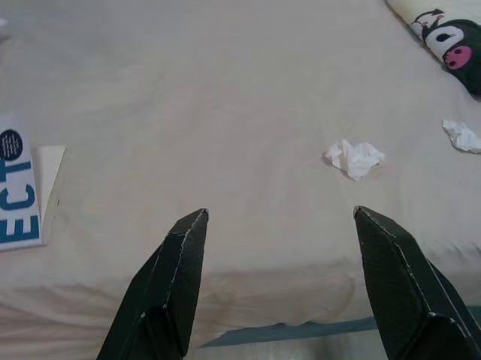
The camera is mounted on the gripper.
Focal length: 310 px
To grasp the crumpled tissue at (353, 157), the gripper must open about 6 centimeters.
